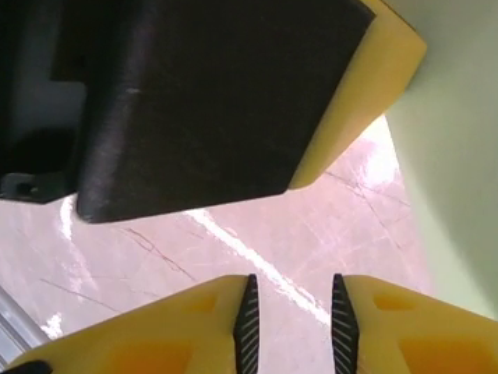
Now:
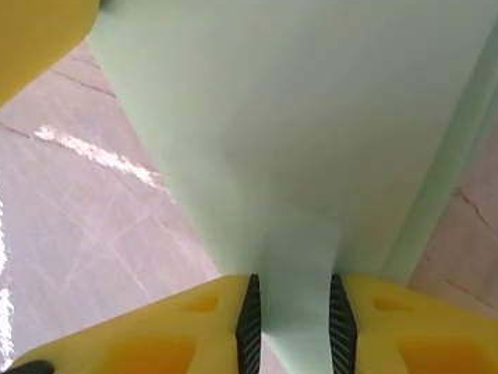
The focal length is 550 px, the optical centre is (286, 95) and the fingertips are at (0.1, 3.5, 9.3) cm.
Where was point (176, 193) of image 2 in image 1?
[416, 224]
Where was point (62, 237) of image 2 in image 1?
[298, 244]
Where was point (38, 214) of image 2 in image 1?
[283, 223]
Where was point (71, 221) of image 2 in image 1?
[312, 232]
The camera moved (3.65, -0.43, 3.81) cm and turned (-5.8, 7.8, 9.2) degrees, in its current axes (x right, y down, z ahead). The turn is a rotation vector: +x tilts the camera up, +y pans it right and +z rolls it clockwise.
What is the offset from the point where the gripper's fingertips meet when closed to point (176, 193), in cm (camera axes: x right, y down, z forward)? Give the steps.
Match in image 1: (416, 224)
Lens distortion: small
Corrected for the turn = (416, 224) rotated by (5.8, -7.8, -9.2) degrees = (351, 149)
Disparity in x = 351 - 176 = 175 px
Pixels from centre = 351 - 286 = 65 px
Depth = (focal length * move right - pixels from centre * move ahead) / disparity = (550 * 3.65 - 65 * 3.81) / 175 = (2007.5 - 247.65) / 175 = 1759.85 / 175 = 10.1 cm
Right of the camera = (x - centre x) * depth / focal length = (176 - 286) * 10.1 / 550 = -2.0 cm
Down from the camera = (y - centre y) * depth / focal length = (193 - 95) * 10.1 / 550 = 1.8 cm
Offset = (right, down, depth) - fingertips = (-2.0, 1.8, 10.1) - (0.1, 3.5, 9.3) = (-2.1, -1.7, 0.8) cm
Between the fingers? maybe
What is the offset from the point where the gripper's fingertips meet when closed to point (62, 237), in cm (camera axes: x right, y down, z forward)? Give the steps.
Match in image 1: (298, 244)
Lens distortion: small
Corrected for the turn = (298, 244) rotated by (5.8, -7.8, -9.2) degrees = (243, 188)
Disparity in x = 243 - 62 = 181 px
Pixels from centre = 243 - 286 = -43 px
Depth = (focal length * move right - pixels from centre * move ahead) / disparity = (550 * 3.65 - (-43) * 3.81) / 181 = (2007.5 - (-163.83)) / 181 = 2171.33 / 181 = 12.0 cm
Right of the camera = (x - centre x) * depth / focal length = (62 - 286) * 12.0 / 550 = -4.9 cm
Down from the camera = (y - centre y) * depth / focal length = (237 - 95) * 12.0 / 550 = 3.1 cm
Offset = (right, down, depth) - fingertips = (-4.9, 3.1, 12.0) - (0.1, 3.5, 9.3) = (-5.0, -0.4, 2.7) cm
Between the fingers? no
